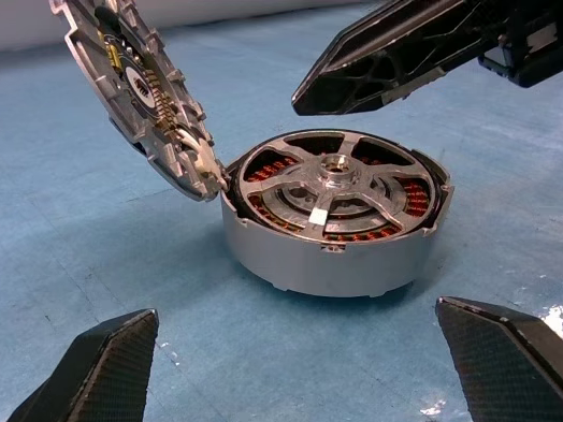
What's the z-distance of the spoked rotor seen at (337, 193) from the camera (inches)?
Around 6.5 inches.

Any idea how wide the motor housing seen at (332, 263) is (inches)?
It measures about 3.2 inches.

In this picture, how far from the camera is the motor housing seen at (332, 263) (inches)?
Approximately 5.7 inches.

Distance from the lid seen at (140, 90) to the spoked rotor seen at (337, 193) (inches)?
3.2 inches or so.

